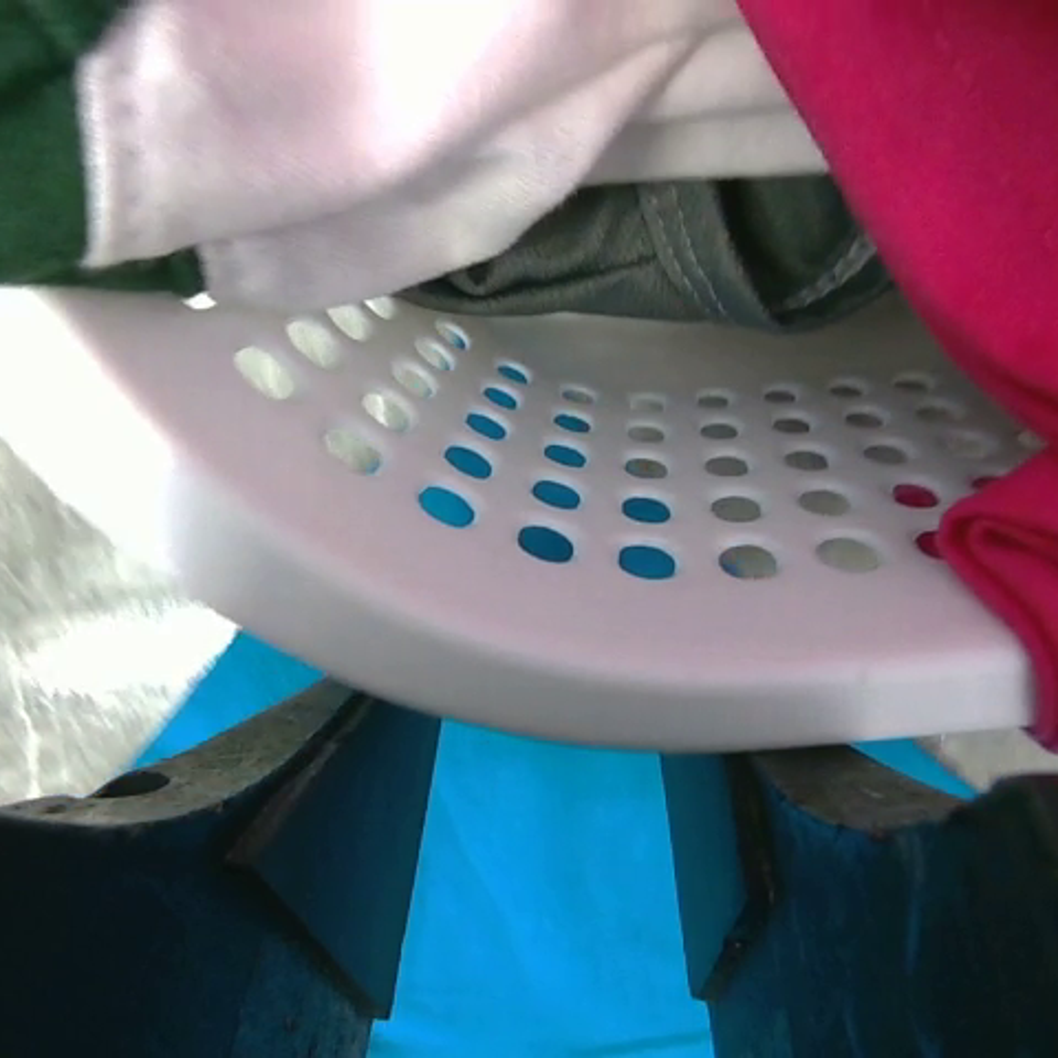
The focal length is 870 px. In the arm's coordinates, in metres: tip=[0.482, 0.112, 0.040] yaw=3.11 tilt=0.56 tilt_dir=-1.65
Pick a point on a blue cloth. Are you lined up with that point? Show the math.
Blue cloth: at (543, 948)
Spot straight below the gripper: (548, 578)
Error right in the picture: about -0.003 m
Error up in the picture: about -0.096 m
Picture right, in the arm's axes = (cos(yaw), sin(yaw)) = (cos(3.11), sin(3.11)) = (-1.000, 0.032)
Picture up, in the arm's axes = (-sin(yaw), cos(yaw)) = (-0.032, -1.000)
Move = error right * picture right + error up * picture up = -0.003 * (-1.000, 0.032) + (-0.096) * (-0.032, -1.000) = (0.006, 0.096) m
Target = tip + move = (0.482, 0.112) + (0.006, 0.096) = (0.488, 0.208) m
Length of the move = sqrt(0.006^2 + 0.096^2) = 0.096 m
Lined up (within 0.02 m)? 0.096 >= 0.02, so no
